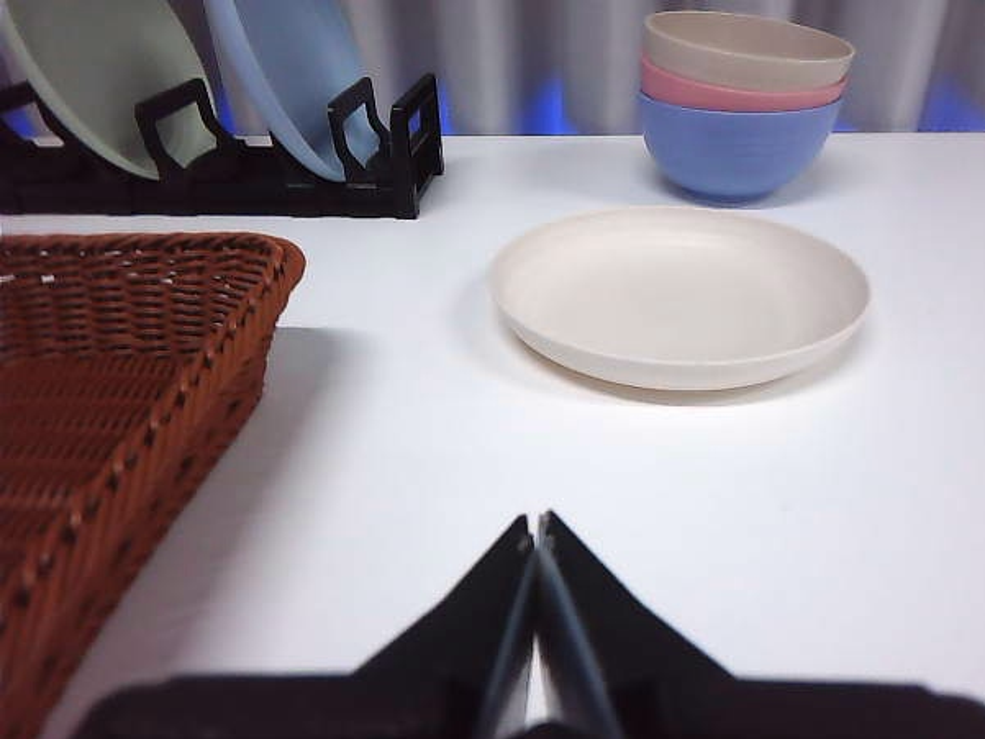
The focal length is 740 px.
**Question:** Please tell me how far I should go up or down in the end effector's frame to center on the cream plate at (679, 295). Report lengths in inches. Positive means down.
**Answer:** 1.2

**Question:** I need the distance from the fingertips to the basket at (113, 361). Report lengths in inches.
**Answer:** 12.4

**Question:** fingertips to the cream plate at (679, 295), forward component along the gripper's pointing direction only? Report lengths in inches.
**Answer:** 11.8

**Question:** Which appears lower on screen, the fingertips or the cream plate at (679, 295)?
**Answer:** the fingertips

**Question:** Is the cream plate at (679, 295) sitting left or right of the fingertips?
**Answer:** right

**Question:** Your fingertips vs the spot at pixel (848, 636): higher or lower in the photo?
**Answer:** higher

